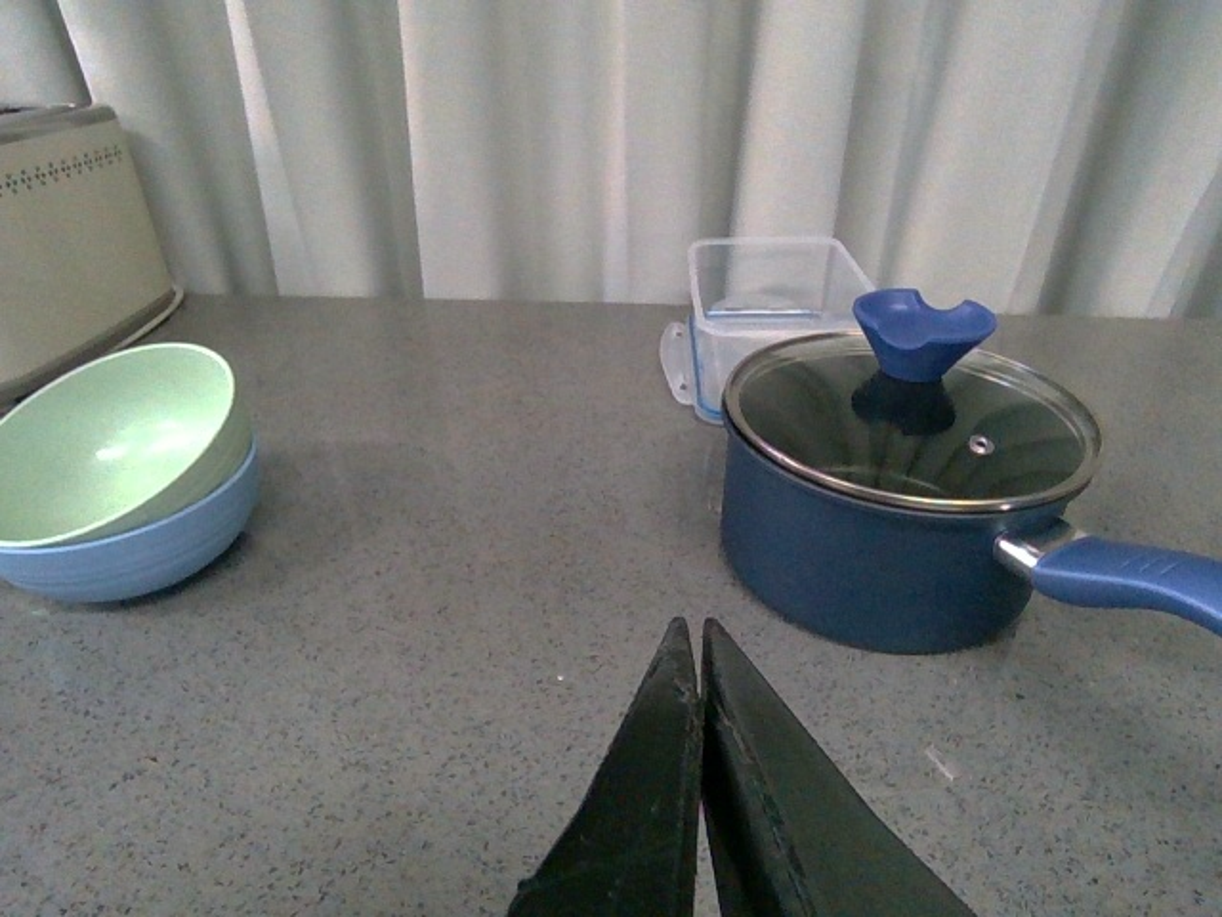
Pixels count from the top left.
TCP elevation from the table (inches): 7.3
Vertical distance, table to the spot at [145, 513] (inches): 2.5
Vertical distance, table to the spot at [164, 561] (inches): 1.3
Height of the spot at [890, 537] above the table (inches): 2.8
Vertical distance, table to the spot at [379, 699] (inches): 0.0
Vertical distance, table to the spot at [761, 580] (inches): 0.7
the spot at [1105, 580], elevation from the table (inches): 3.3
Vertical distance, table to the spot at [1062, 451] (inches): 3.7
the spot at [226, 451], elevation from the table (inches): 2.8
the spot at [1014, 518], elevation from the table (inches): 3.3
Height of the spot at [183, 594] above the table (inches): 0.0
